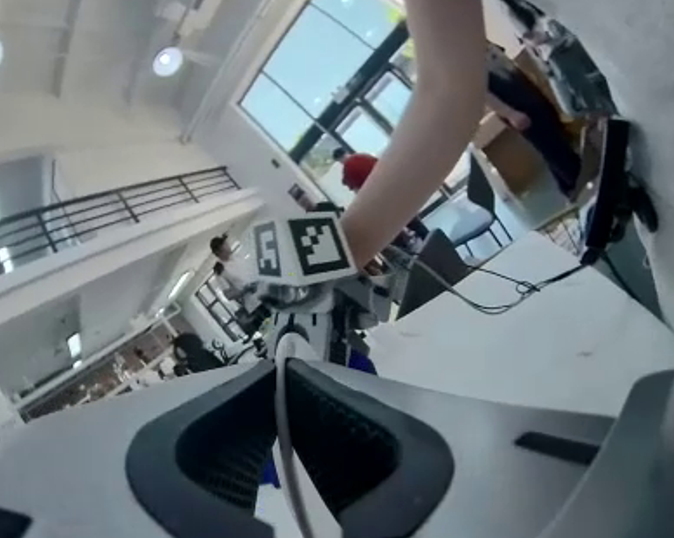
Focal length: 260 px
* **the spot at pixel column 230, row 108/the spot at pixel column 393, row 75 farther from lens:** the spot at pixel column 230, row 108
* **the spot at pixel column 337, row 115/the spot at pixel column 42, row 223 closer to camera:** the spot at pixel column 42, row 223
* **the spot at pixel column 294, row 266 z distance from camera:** 0.7 feet
